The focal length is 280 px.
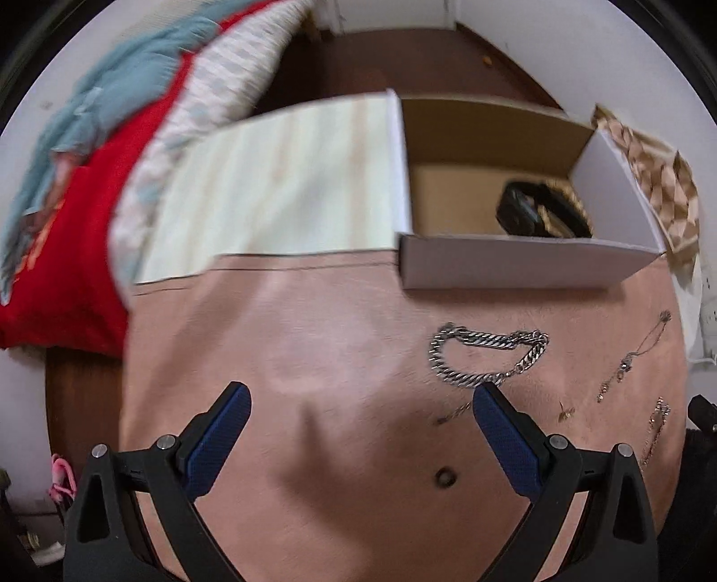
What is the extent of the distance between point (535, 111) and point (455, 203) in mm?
105

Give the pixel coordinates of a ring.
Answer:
(445, 477)

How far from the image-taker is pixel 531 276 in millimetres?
146

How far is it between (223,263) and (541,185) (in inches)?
9.87

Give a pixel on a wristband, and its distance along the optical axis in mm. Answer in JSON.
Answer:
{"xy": [538, 215], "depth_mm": 147}

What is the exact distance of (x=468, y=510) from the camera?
0.428 feet

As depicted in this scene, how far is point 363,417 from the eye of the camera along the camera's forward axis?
0.522 feet

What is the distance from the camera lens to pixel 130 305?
0.751 ft

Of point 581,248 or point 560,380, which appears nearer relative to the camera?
point 581,248

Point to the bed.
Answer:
[90, 201]

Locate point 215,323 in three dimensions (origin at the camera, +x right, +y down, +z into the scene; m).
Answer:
(-0.108, 0.015, 0.184)

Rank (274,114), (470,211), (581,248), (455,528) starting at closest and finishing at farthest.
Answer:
1. (581,248)
2. (455,528)
3. (470,211)
4. (274,114)

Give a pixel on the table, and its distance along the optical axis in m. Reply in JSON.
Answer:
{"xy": [314, 358], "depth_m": 0.174}

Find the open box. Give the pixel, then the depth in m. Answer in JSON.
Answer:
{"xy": [516, 264], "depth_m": 0.132}

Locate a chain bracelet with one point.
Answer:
[489,353]

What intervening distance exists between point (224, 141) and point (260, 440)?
323 millimetres

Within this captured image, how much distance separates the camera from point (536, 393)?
148 mm

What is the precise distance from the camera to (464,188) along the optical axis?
0.198 m

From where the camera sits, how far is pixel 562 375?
147mm

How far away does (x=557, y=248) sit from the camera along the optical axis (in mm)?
109

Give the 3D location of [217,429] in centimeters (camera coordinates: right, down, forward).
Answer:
(-4.8, 4.2, 7.7)

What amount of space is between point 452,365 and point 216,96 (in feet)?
1.653
